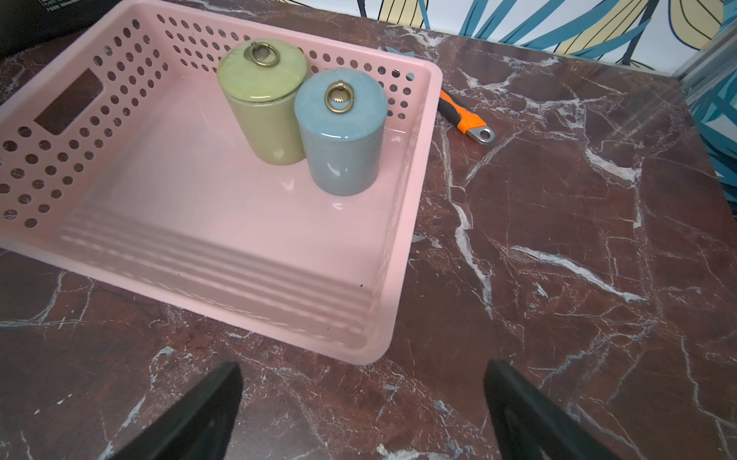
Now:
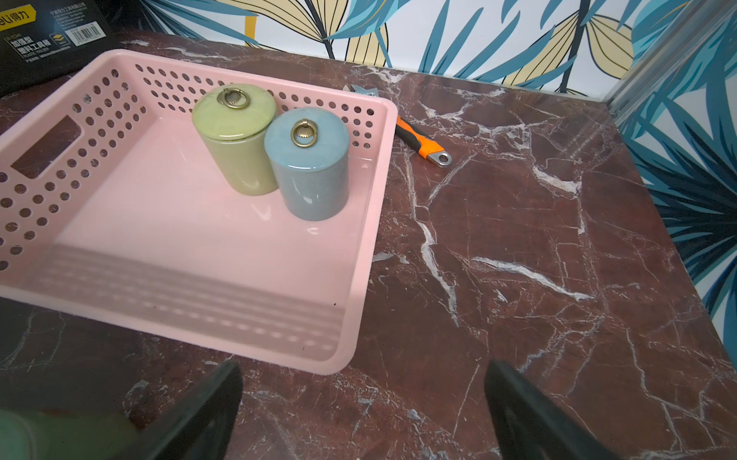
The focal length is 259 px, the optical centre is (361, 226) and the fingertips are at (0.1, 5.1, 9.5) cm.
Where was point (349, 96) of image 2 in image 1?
[387, 57]
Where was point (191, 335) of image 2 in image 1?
[213, 309]
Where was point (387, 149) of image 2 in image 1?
[430, 120]
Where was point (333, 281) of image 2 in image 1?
[360, 261]
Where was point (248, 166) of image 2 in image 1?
[274, 132]
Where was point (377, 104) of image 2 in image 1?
[420, 68]
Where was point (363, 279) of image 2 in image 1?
[401, 266]
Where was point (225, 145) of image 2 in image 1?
[251, 107]
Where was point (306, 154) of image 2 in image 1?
[340, 121]
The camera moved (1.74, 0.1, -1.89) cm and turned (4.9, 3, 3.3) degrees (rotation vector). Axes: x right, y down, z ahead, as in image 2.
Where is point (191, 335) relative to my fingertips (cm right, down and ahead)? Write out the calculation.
In image 1: (213, 309)
Lens distortion: small, but non-square pixels can throw off triangulation
Depth ≈ 16.2 cm
Right of the camera ≈ -10.7 cm
Down from the camera ≈ 6.4 cm
From the fingertips = (right, down, depth) − fingertips = (-10.7, 6.4, 16.2) − (0.1, 5.1, 9.5) = (-10.8, 1.3, 6.7) cm
Between the fingers? no
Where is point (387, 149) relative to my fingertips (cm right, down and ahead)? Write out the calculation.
In image 1: (430, 120)
Lens distortion: small
Without the rotation = (430, 120) rotated by (-4.9, -3, -3.3) degrees = (408, 143)
Disparity in x = 408 − 387 = 21 px
Pixels from centre = 408 − 361 = 47 px
Depth = (focal length × move right − pixels from centre × move ahead) ÷ disparity = (259 × 1.74 − 47 × (-1.89)) ÷ 21 = (450.66 − (-88.83)) ÷ 21 = 539.49 ÷ 21 = 25.7 cm
Right of the camera ≈ 2.5 cm
Down from the camera ≈ -7.1 cm
From the fingertips = (right, down, depth) − fingertips = (2.5, -7.1, 25.7) − (0.1, 5.1, 9.5) = (2.4, -12.2, 16.2) cm
Between the fingers? no
